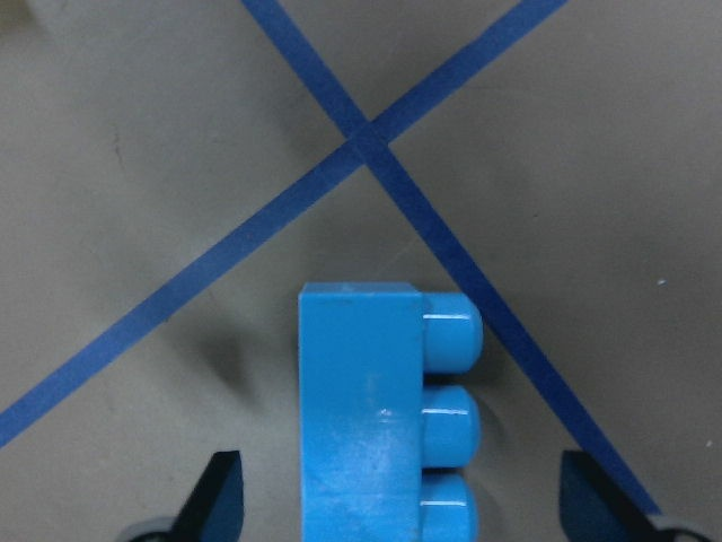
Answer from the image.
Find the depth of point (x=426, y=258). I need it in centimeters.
18.8 cm.
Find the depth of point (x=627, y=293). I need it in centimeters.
19.1 cm.
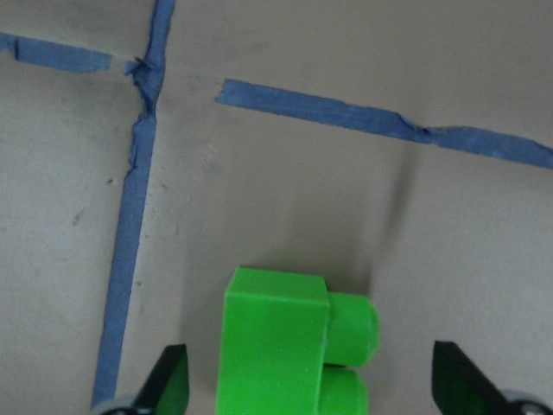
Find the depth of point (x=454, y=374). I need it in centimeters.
12.6 cm.
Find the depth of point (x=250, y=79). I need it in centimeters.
16.2 cm.
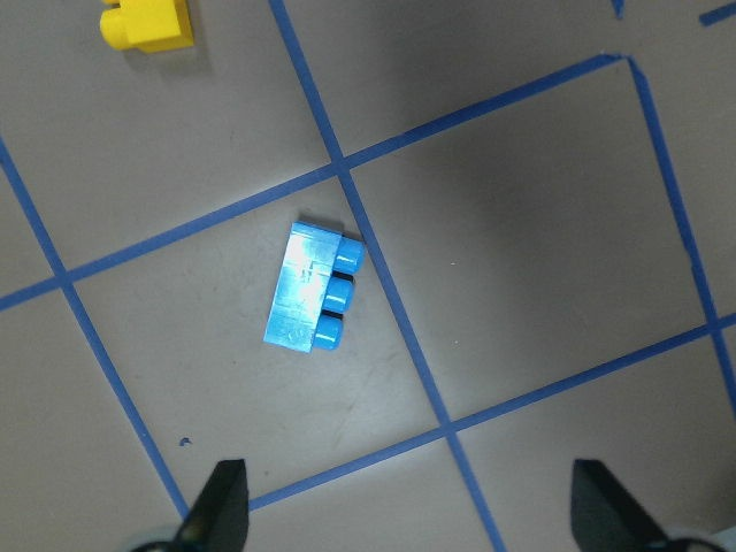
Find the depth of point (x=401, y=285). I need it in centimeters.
43.5 cm.
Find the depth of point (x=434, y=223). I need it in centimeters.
42.6 cm.
